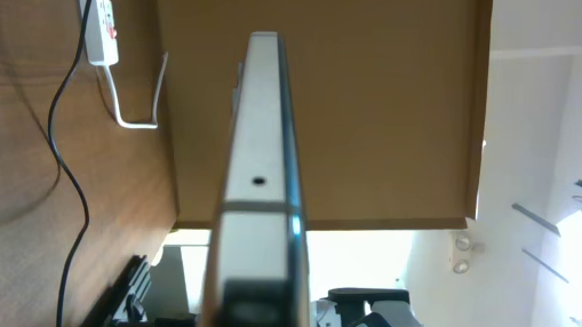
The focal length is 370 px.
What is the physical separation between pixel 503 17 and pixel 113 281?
2776mm

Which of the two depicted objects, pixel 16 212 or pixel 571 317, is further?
pixel 571 317

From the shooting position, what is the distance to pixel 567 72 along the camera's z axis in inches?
106.49

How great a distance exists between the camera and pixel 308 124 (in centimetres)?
93.5

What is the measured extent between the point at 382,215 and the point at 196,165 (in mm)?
509

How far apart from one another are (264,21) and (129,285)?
0.643 meters

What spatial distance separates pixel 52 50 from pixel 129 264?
37.1 centimetres

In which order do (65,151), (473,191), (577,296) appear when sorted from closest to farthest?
(65,151) → (473,191) → (577,296)

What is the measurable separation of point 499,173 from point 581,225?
0.591 m

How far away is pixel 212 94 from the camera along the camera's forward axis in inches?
35.83

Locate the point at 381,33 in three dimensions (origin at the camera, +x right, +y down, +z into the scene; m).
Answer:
(0.213, -0.308, 0.895)

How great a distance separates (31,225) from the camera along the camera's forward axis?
369 mm

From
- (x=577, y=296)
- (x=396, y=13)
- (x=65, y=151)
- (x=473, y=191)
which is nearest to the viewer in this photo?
(x=65, y=151)

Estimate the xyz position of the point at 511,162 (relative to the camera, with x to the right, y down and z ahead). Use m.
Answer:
(1.650, -0.005, 2.884)

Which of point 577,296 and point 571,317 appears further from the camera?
point 571,317

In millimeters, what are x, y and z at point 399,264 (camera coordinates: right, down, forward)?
(890, 835, 3123)

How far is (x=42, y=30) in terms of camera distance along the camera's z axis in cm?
40.5

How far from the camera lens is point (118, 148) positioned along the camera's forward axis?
60.1 centimetres

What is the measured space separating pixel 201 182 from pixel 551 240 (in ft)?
10.148

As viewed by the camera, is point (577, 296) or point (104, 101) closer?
point (104, 101)

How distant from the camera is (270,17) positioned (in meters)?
0.877

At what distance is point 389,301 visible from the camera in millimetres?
556

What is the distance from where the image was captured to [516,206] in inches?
117.41
